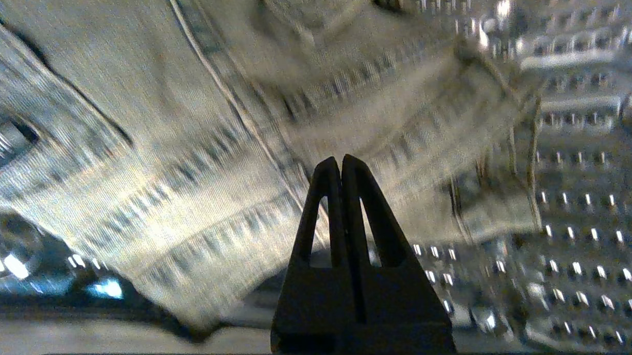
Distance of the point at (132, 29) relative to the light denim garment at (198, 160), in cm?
5.6 cm
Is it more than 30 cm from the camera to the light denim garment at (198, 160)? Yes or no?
No
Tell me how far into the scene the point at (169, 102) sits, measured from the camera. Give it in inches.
5.2 in
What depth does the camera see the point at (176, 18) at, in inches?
5.1 in
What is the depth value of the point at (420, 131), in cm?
16.6 cm
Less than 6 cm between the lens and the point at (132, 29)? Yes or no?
No
